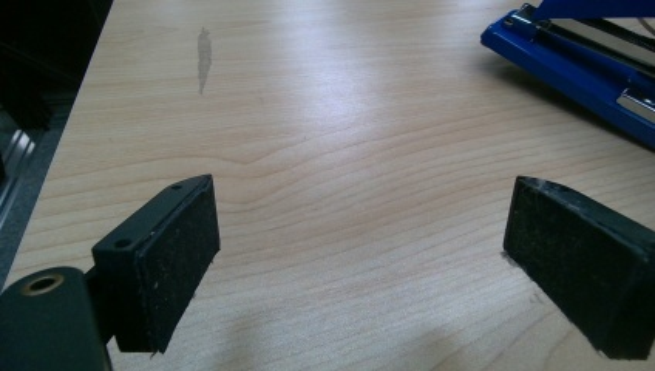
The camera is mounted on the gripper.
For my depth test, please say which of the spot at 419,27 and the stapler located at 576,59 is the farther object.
The spot at 419,27.
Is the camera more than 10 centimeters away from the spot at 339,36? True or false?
True.
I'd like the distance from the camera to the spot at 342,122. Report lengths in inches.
7.4 inches.
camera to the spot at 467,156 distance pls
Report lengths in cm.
17.3 centimeters.
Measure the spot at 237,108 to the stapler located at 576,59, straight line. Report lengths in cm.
20.7 centimeters.
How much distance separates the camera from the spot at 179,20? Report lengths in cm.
26.6 centimeters.
